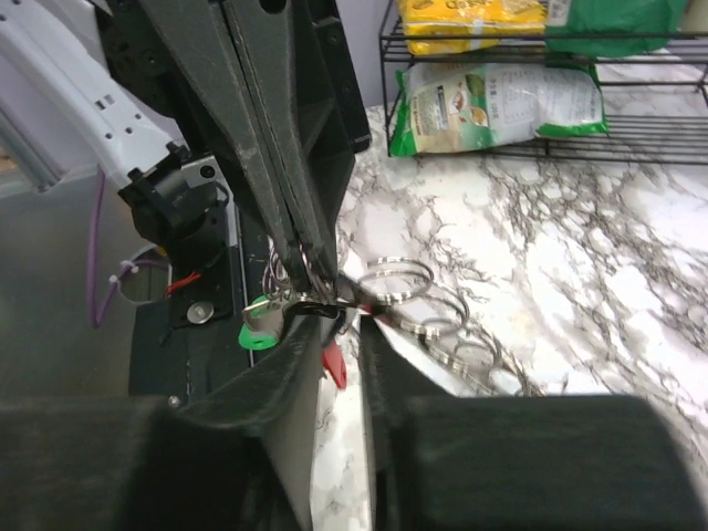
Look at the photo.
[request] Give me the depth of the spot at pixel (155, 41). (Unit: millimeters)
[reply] approximately 143 mm
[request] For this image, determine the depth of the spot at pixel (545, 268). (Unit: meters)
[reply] approximately 0.471 m
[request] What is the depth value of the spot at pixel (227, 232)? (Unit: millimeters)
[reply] approximately 561 mm
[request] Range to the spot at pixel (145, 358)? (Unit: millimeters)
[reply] approximately 455 mm
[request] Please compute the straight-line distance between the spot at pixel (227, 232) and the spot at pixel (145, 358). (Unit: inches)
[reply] approximately 7.3 in
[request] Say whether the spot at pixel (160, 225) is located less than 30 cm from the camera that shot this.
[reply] no
